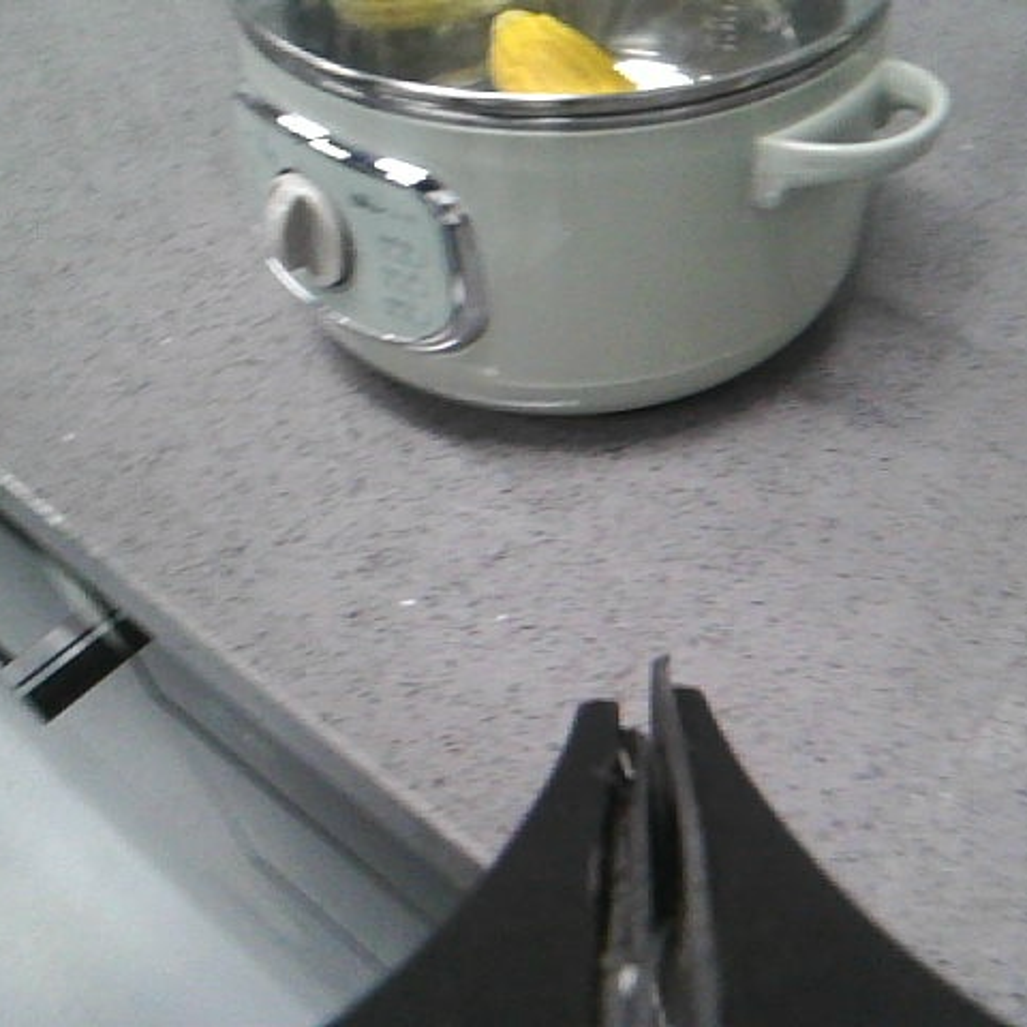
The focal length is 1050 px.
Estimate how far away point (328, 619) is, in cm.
35.4
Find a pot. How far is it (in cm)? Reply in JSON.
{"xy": [542, 255], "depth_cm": 33.8}
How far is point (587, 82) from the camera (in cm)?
41.4
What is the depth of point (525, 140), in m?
0.310
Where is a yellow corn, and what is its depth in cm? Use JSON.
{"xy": [538, 54], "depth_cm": 43.4}
